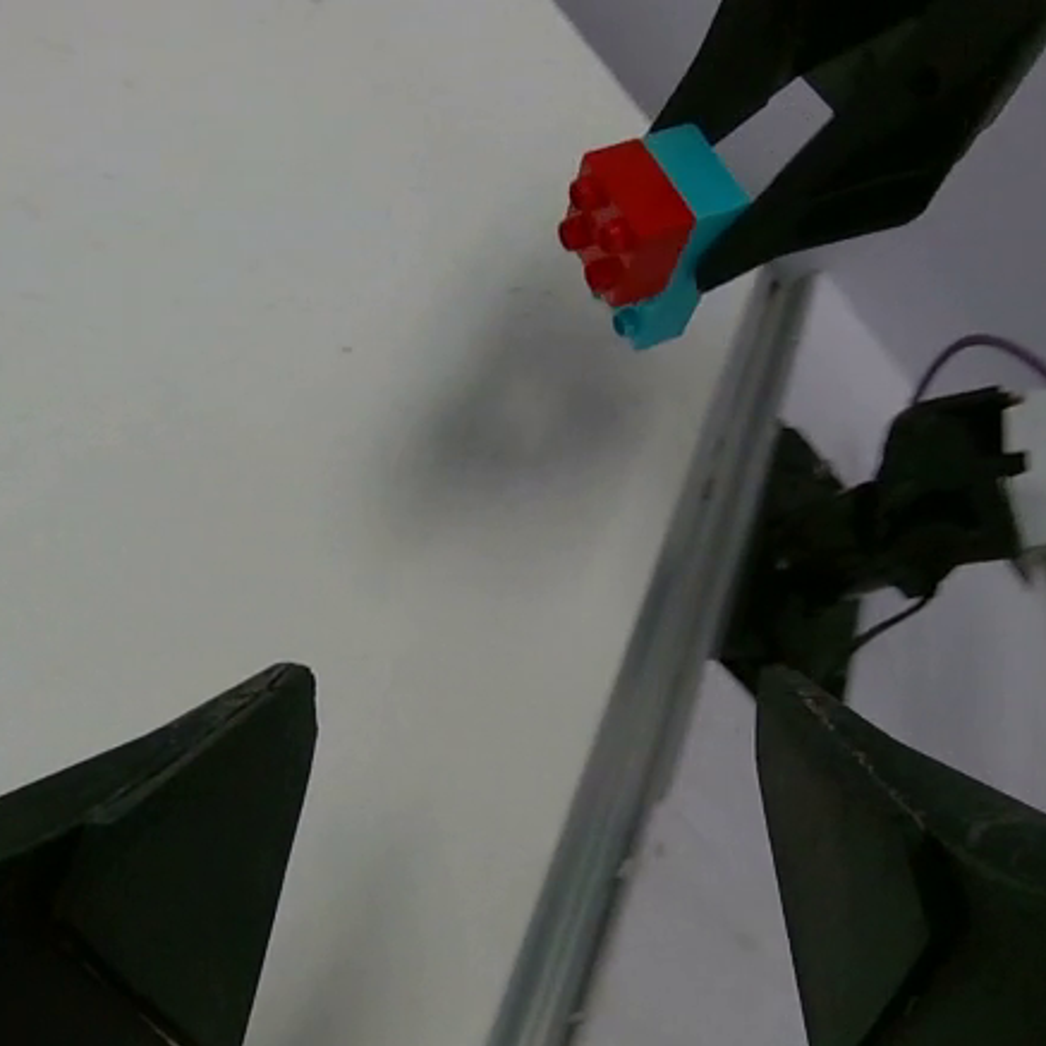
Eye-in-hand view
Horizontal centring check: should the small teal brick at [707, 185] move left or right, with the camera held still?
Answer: left
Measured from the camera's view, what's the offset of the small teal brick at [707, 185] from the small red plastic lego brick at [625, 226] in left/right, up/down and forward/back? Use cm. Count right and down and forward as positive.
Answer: (+2.4, -1.6, +1.1)
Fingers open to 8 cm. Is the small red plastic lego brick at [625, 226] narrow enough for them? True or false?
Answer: true
